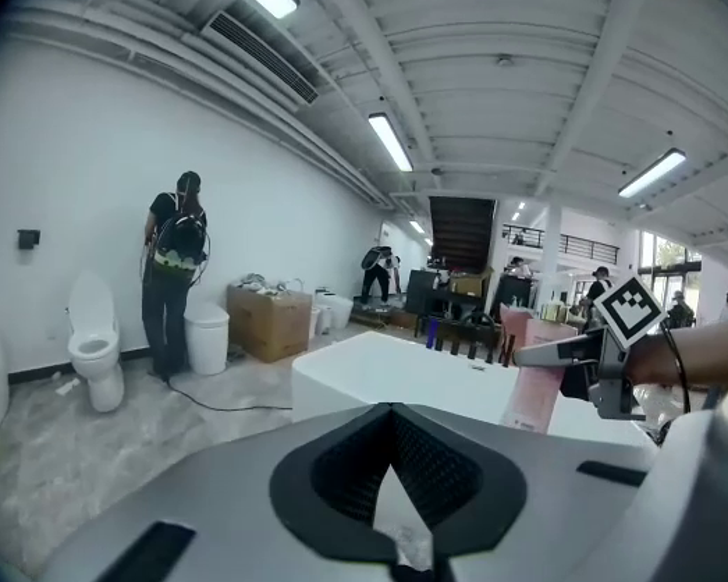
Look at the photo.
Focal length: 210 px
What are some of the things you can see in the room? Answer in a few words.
People with backpacks, toilets, a cardboard box, a staircase, ceiling lights

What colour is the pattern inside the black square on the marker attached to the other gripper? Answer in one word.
White

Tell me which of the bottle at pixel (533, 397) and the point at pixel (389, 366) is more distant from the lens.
The point at pixel (389, 366).

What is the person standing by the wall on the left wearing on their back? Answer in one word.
Backpack

